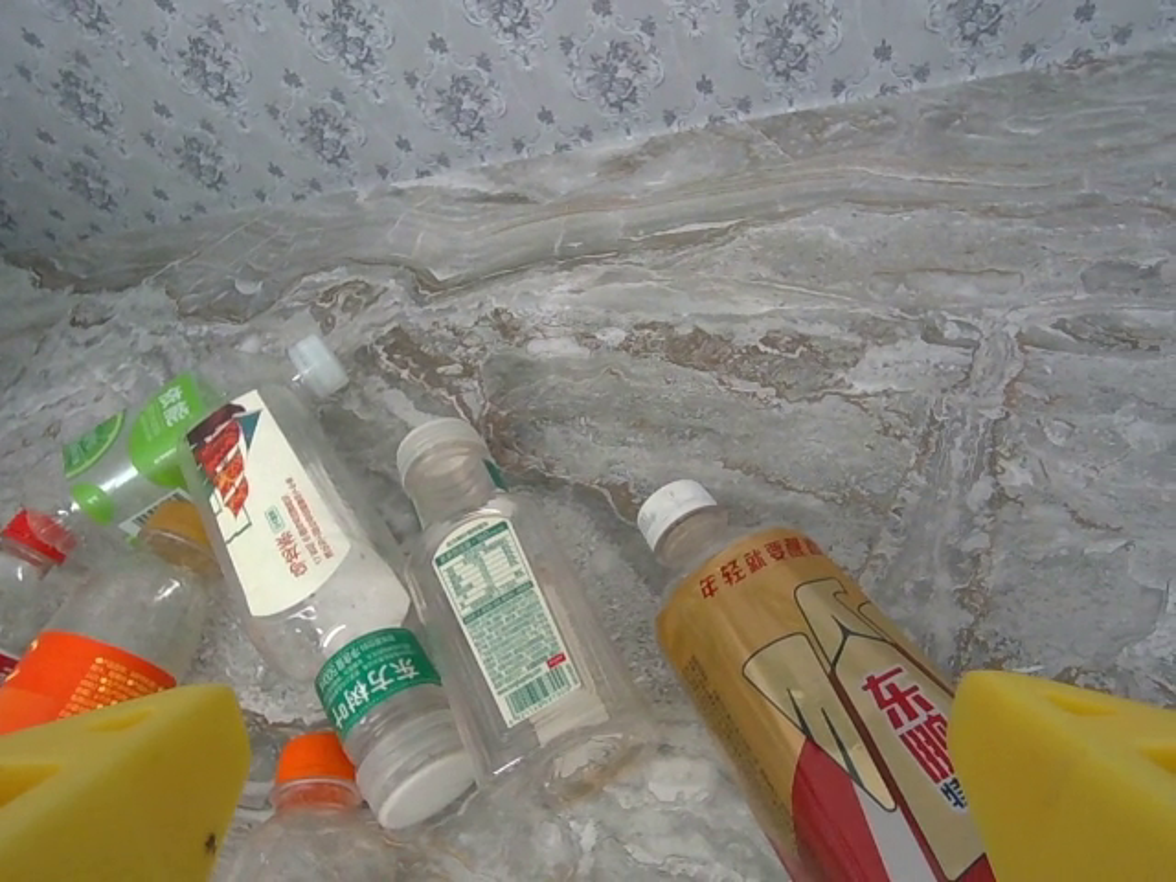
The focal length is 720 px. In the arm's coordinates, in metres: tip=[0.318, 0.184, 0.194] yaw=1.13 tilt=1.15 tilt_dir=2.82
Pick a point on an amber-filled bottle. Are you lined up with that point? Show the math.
Amber-filled bottle: at (809, 699)
Where the gripper would land if lowered vertically: below the image
Offset right in the image ≈ 0.029 m
Offset up in the image ≈ 0.038 m
Image right, in the arm's axes = (cos(yaw), sin(yaw)) = (cos(1.13), sin(1.13)) = (0.427, 0.904)
Image up, in the arm's axes = (-sin(yaw), cos(yaw)) = (-0.904, 0.427)
Move = offset right × image right + offset up × image up = 0.029 × (0.427, 0.904) + 0.038 × (-0.904, 0.427) = (-0.022, 0.042) m
Target = tip + move = (0.318, 0.184) + (-0.022, 0.042) = (0.296, 0.226) m
Length of the move = √((-0.022)² + 0.042²) = 0.047 m
Lined up (within 0.02 m)? 0.047 ≥ 0.02, so no
